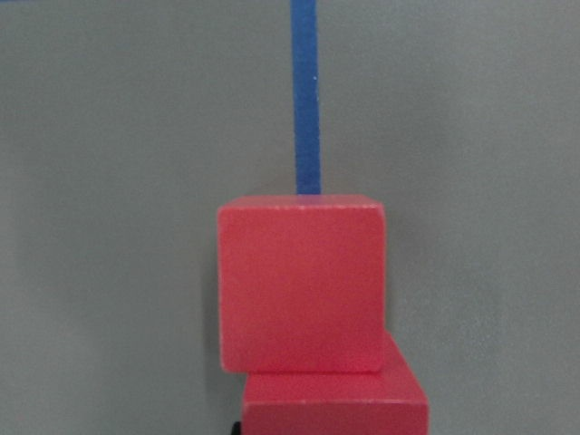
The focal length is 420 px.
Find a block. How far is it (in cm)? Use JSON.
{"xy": [301, 257], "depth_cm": 12.0}
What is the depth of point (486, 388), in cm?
17.6
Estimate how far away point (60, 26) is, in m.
0.165
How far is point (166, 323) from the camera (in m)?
0.178
